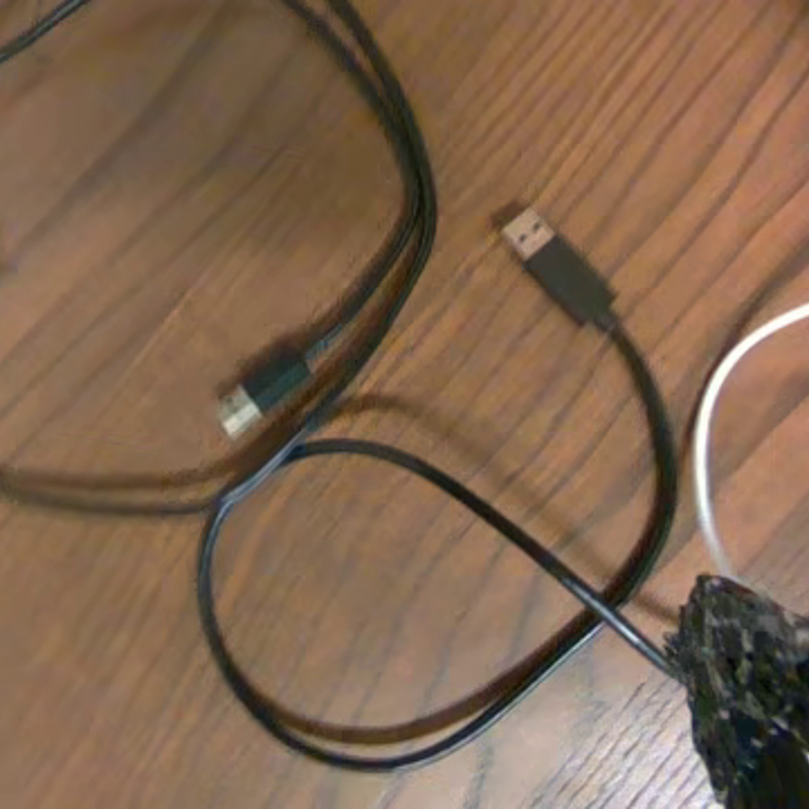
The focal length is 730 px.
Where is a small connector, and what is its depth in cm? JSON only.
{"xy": [273, 380], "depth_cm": 24.9}
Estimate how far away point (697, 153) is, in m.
0.233
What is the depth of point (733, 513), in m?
0.227
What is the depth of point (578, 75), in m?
0.241
